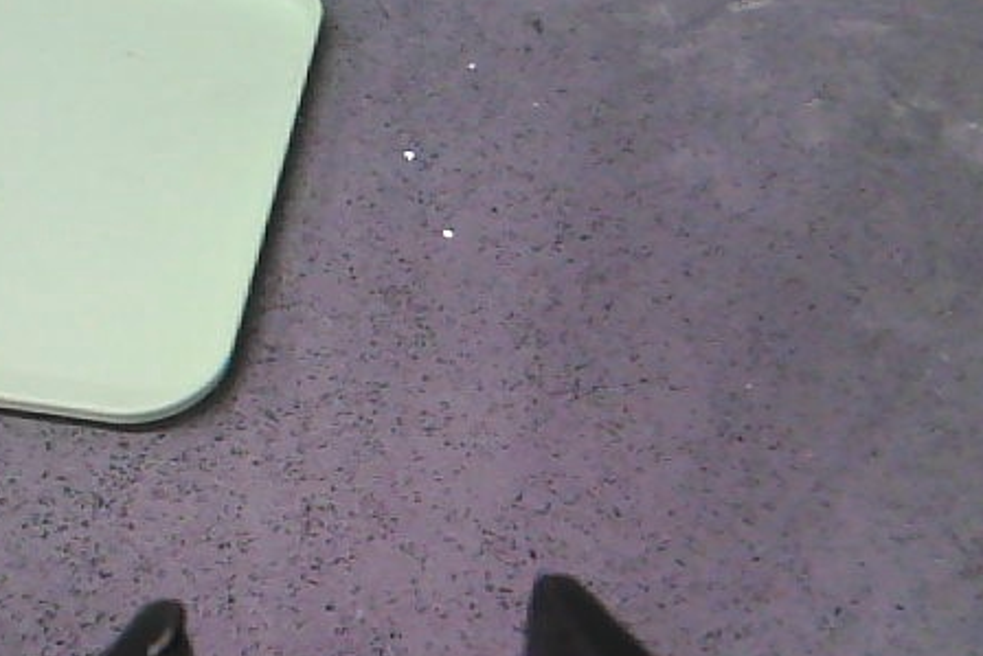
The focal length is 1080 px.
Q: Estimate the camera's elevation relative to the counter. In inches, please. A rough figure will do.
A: 12 in
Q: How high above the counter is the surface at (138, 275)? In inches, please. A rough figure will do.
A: 0 in
